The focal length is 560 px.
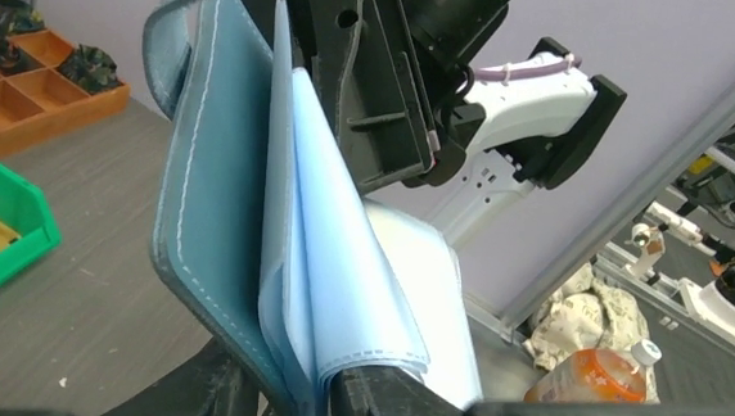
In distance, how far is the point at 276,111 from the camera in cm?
13.0

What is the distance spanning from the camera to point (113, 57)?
95.0cm

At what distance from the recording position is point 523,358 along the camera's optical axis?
3.100 ft

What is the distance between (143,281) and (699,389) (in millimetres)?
3161

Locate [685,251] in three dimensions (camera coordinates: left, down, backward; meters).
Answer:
(-0.749, 0.107, -1.408)

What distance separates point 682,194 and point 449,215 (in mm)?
524

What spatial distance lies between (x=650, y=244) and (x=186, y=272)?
1441 mm

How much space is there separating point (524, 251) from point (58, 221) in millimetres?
702

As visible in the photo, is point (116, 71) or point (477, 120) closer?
point (477, 120)

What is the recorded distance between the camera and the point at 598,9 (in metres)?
0.766

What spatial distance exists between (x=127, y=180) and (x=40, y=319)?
28.4cm

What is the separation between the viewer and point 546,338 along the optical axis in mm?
950

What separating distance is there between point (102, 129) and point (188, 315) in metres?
0.374

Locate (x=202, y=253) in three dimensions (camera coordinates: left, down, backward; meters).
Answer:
(0.026, 0.007, -0.086)

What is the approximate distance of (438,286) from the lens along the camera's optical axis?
197mm

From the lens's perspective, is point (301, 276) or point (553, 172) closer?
point (301, 276)

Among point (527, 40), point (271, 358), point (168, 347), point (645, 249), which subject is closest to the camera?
point (271, 358)

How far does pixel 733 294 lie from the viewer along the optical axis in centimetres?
136.2

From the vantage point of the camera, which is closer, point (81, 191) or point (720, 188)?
point (81, 191)

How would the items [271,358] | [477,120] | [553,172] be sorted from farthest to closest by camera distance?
[553,172] > [477,120] > [271,358]

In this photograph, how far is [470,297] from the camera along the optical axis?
3.251 ft

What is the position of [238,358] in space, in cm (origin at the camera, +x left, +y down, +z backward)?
(2.2, 2.6, -9.2)

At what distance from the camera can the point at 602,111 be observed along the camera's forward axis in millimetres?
525
